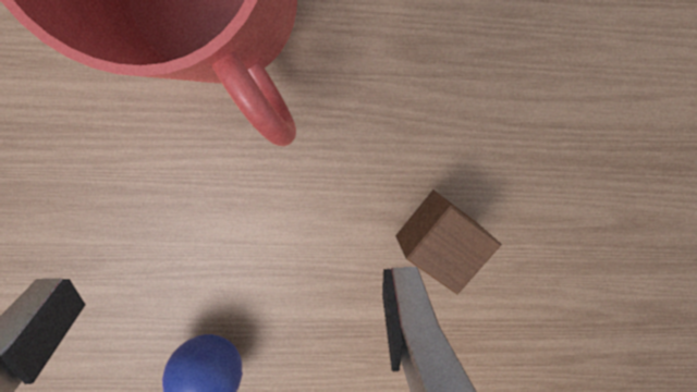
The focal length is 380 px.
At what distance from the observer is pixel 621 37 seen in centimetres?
20.2

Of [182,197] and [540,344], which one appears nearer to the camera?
[182,197]

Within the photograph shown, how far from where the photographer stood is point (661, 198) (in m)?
0.227

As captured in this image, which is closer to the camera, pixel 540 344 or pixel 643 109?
pixel 643 109

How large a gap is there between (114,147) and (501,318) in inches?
9.76

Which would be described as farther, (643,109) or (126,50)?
(643,109)

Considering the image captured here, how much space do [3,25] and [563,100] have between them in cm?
28.8

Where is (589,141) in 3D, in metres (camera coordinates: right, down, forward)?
(0.136, -0.031, 0.215)

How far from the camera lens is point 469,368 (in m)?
0.251

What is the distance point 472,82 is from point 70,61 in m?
0.206

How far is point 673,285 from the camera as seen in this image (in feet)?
0.796

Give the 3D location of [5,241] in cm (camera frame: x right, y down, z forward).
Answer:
(-19.2, 2.5, 21.4)

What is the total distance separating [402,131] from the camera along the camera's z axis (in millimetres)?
209

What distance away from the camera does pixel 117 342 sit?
23.4 centimetres

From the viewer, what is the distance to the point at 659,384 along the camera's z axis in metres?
0.262

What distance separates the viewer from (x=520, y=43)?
0.200m

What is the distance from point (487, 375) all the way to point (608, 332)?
0.272ft
